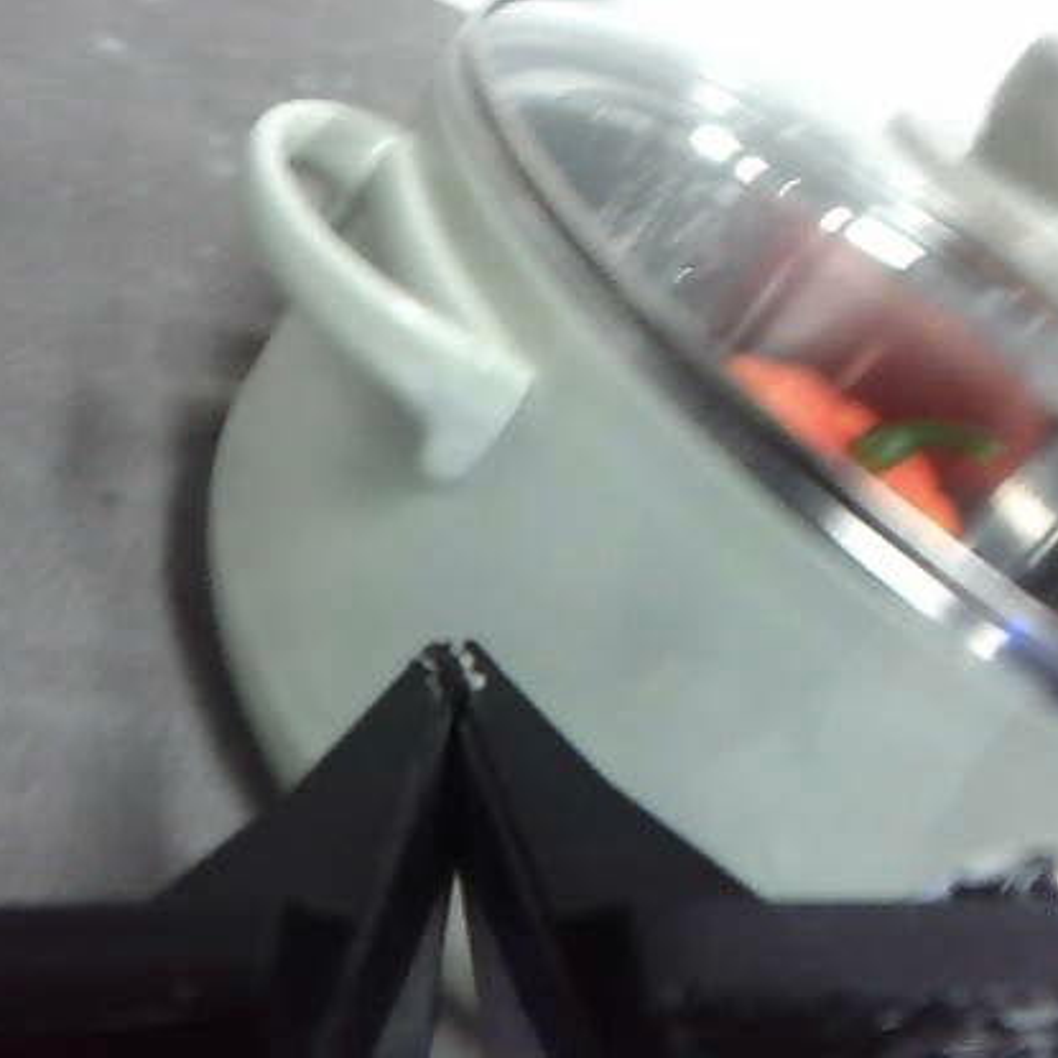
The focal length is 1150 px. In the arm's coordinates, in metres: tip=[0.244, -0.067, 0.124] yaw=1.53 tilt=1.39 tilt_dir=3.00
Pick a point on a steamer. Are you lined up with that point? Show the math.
Steamer: at (587, 574)
Spot straight below the gripper: below the image
Error right in the image ≈ 0.029 m
Error up in the image ≈ 0.047 m
Image right, in the arm's axes = (cos(yaw), sin(yaw)) = (cos(1.53), sin(1.53)) = (0.041, 0.999)
Image up, in the arm's axes = (-sin(yaw), cos(yaw)) = (-0.999, 0.041)
Move = error right × image right + error up × image up = 0.029 × (0.041, 0.999) + 0.047 × (-0.999, 0.041) = (-0.046, 0.031) m
Goal = tip + move = (0.244, -0.067) + (-0.046, 0.031) = (0.198, -0.036) m
Distance to move = √((-0.046)² + 0.031²) = 0.055 m
Lined up (within 0.02 m)? 0.055 ≥ 0.02, so no
